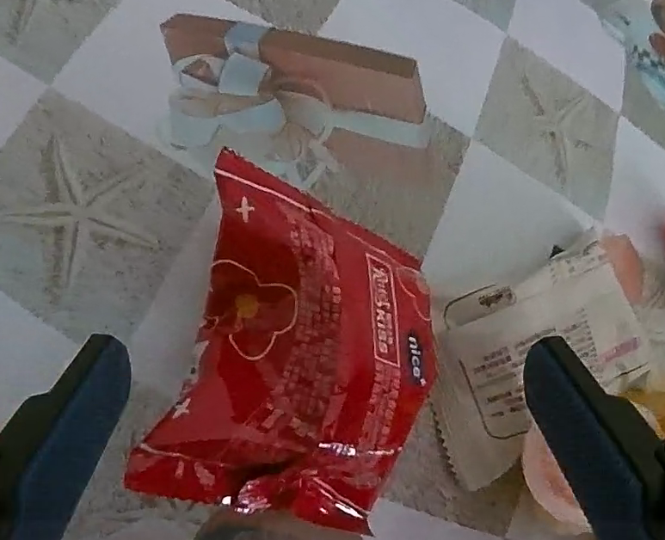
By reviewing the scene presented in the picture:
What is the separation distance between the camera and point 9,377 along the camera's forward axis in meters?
0.125

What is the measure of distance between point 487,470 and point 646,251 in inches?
4.62

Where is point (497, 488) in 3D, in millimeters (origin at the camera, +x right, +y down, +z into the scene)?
(53, 73, 157)

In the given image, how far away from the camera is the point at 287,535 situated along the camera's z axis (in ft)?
0.450

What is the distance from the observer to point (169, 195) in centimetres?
14.8

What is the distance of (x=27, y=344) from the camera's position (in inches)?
5.04

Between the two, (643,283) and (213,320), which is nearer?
(213,320)

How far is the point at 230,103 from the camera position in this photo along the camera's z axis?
159 mm

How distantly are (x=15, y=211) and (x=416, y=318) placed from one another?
11.7 cm

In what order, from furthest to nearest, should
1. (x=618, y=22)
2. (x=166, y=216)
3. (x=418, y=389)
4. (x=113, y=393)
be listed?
(x=618, y=22)
(x=166, y=216)
(x=418, y=389)
(x=113, y=393)

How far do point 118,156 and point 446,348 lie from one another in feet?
0.374

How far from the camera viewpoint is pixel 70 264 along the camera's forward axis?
0.446ft

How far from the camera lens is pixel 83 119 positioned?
14.4 cm

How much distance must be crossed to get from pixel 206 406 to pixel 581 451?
7.5 cm

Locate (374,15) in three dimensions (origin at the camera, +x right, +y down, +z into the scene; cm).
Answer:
(1.6, -9.5, 18.3)

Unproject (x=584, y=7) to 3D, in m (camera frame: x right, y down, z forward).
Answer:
(0.131, -0.130, 0.223)

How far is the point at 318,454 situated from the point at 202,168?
0.090 m

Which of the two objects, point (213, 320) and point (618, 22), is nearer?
point (213, 320)

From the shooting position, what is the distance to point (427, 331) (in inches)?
5.26

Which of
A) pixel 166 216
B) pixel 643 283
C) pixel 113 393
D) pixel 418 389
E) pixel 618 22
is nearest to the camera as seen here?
pixel 113 393

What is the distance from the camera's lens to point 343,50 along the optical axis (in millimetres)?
175

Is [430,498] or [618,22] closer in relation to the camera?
[430,498]
